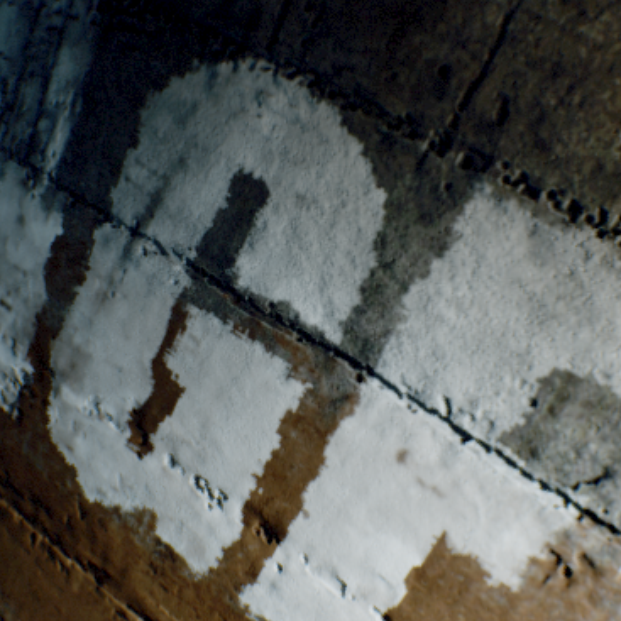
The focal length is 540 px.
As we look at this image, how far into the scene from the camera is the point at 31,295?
3.37 ft

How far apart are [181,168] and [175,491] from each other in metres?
0.56

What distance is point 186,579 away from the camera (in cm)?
101

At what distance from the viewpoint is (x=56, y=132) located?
94 cm

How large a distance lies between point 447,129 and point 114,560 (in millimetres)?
979

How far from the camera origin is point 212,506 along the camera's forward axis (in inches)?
37.7

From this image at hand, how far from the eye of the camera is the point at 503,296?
723 mm

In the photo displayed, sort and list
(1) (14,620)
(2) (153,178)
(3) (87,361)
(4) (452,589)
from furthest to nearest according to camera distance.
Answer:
(1) (14,620)
(3) (87,361)
(2) (153,178)
(4) (452,589)

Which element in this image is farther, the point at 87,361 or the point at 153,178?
the point at 87,361

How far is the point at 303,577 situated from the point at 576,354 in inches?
22.2

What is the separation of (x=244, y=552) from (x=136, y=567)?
247 mm

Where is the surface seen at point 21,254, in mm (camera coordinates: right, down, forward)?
(-546, -108, 1020)

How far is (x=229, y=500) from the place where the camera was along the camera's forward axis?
3.09 feet

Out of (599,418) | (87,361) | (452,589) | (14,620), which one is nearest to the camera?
(599,418)

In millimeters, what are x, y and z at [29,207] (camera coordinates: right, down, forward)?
(-519, -193, 994)

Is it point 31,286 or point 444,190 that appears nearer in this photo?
point 444,190

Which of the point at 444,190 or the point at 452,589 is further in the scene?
the point at 452,589

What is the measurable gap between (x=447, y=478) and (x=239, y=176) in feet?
1.79

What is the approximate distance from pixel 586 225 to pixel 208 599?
879 mm

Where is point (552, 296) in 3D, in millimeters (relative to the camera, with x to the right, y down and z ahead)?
(314, -19, 702)

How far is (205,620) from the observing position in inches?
39.6

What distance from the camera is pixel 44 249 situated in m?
1.00

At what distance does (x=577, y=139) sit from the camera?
659 mm
